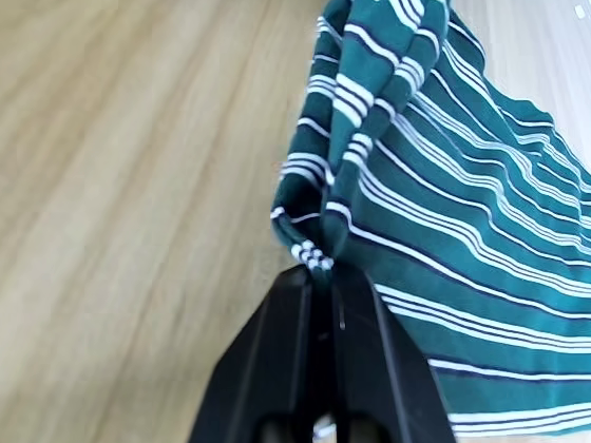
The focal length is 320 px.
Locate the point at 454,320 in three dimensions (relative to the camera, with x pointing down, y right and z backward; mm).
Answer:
(44, 70, -140)

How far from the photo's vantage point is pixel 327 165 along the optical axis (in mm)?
110

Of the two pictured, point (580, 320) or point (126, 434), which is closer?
point (126, 434)

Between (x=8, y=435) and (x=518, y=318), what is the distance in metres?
0.20

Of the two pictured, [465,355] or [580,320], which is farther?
[580,320]

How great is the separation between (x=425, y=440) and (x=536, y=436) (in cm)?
15.9

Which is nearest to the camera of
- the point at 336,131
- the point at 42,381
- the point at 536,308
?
the point at 42,381

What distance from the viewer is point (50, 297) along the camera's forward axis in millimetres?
86

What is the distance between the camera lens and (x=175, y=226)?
0.346ft

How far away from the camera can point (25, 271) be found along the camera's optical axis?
86 millimetres

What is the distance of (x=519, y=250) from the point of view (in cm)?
18.1

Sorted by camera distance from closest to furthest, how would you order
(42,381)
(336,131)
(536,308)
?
1. (42,381)
2. (336,131)
3. (536,308)

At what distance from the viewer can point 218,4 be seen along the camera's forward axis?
0.497 feet

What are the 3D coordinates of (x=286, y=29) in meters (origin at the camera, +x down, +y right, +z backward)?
(-0.094, -0.005, -0.166)

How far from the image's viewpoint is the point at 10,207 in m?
0.09

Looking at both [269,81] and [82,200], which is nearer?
[82,200]

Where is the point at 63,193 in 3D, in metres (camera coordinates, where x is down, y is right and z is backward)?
(-0.008, -0.069, -0.096)

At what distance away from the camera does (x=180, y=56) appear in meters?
0.13

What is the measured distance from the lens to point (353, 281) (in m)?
0.08

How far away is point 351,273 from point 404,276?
0.06 m

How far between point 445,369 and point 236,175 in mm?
116

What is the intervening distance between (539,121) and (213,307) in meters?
0.28
